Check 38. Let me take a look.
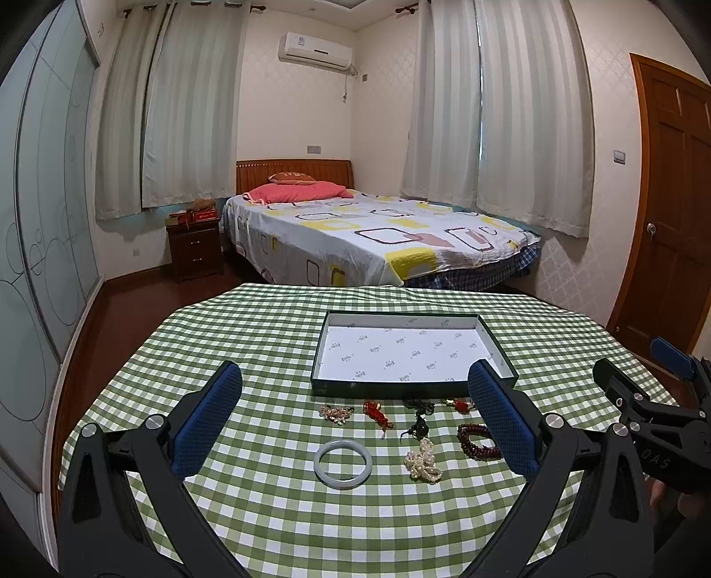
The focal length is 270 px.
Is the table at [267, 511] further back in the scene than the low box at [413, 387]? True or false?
False
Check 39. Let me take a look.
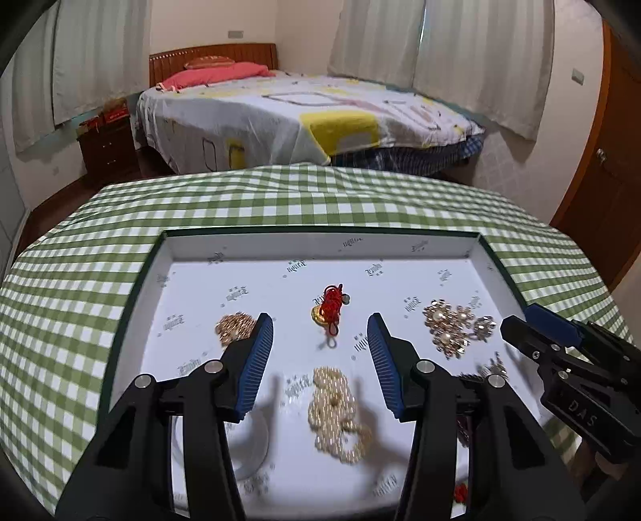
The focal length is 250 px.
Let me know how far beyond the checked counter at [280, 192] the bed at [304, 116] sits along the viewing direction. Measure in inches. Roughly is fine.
4 inches
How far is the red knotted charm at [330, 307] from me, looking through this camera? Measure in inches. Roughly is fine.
7 inches
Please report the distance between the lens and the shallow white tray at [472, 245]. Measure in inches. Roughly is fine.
10 inches
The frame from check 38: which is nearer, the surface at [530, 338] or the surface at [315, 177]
The surface at [530, 338]
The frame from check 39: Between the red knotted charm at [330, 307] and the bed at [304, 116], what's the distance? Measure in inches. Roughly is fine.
15 inches
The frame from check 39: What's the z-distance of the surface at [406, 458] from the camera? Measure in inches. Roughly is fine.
4 inches
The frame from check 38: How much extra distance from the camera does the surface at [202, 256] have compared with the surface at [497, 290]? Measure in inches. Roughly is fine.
23 inches
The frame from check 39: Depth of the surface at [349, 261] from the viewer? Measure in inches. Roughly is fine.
9 inches
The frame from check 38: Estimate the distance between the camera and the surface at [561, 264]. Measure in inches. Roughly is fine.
59 inches
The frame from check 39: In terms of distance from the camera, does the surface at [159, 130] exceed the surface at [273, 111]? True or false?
True
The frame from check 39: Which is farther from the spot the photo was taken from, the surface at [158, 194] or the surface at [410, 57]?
The surface at [410, 57]
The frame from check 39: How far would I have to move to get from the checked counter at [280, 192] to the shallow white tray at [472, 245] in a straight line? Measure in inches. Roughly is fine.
9 inches
